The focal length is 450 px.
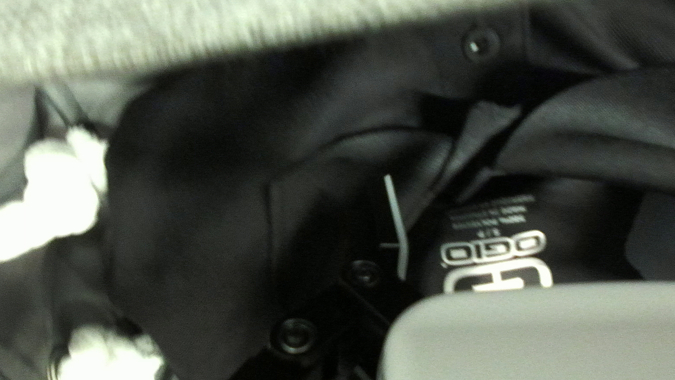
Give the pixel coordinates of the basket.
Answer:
(268,4)

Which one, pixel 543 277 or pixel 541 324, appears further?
pixel 543 277

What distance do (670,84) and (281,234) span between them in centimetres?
13.5

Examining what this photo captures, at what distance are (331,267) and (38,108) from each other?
12.3 centimetres

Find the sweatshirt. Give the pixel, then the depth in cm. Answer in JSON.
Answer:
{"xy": [604, 117], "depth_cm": 14.5}

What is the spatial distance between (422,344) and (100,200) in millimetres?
151

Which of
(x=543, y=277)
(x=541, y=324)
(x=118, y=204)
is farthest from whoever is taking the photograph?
(x=118, y=204)

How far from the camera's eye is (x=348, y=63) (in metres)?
0.157

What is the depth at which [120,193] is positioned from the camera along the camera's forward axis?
0.171 meters

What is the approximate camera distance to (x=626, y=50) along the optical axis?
6.12 inches

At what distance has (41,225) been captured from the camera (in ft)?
0.534

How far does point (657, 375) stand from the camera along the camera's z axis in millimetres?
66

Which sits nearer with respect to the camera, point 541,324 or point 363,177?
point 541,324

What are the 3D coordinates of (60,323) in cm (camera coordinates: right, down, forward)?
(-11.9, 5.7, 19.1)

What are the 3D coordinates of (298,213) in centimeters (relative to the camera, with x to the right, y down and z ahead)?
(-1.4, 0.8, 16.4)

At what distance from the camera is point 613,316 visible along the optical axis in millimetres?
76

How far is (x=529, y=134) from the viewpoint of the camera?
0.479ft

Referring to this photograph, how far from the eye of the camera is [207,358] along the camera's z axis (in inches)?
6.75

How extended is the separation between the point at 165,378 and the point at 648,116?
22.5 cm
